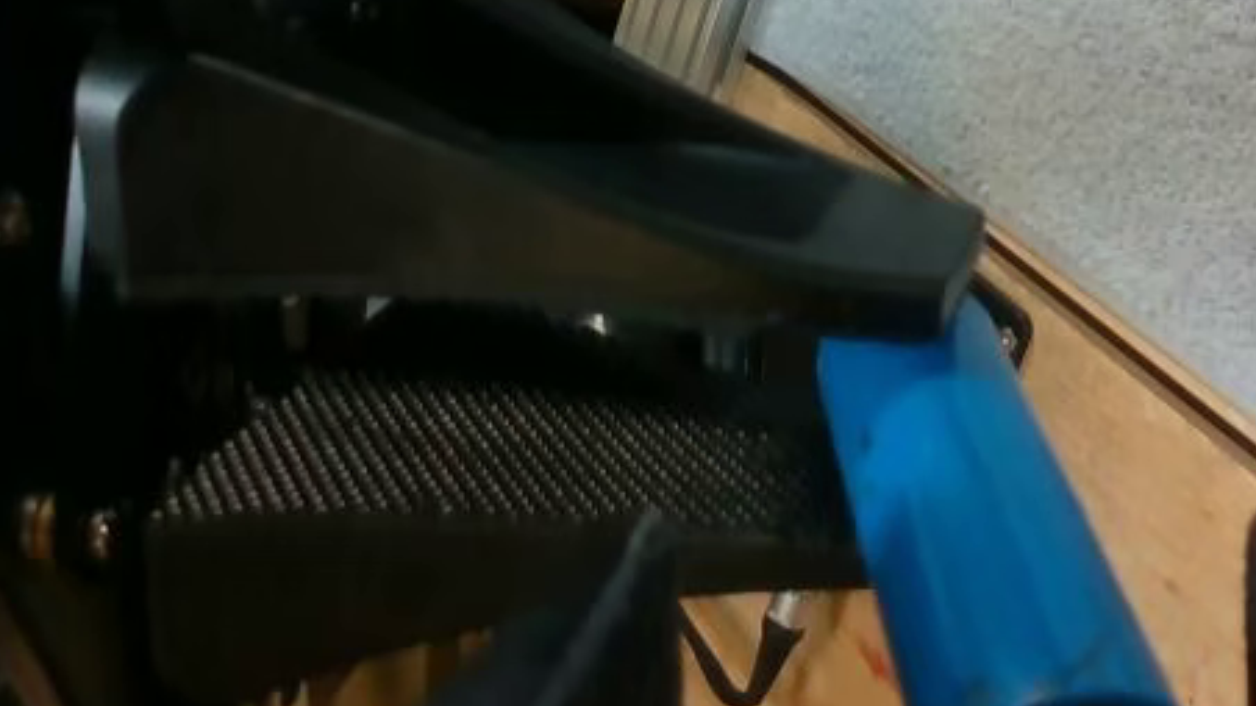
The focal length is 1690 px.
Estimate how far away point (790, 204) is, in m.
0.160
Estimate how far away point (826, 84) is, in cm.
62.7
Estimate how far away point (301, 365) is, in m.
0.174
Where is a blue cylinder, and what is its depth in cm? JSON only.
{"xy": [1026, 662], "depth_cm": 11.1}
